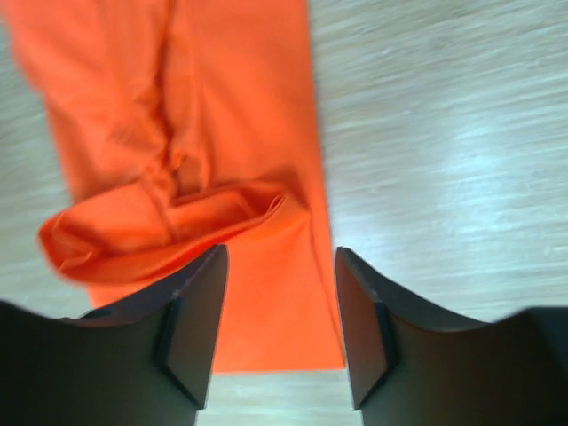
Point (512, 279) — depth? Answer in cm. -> Somewhere near 24.7cm.
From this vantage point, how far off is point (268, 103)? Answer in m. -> The depth is 0.247m.
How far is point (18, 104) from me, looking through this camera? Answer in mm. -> Maybe 296mm.
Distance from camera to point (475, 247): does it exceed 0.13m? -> Yep
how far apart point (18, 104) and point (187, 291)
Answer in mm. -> Roughly 309mm.
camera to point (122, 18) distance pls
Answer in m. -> Depth: 0.232m.
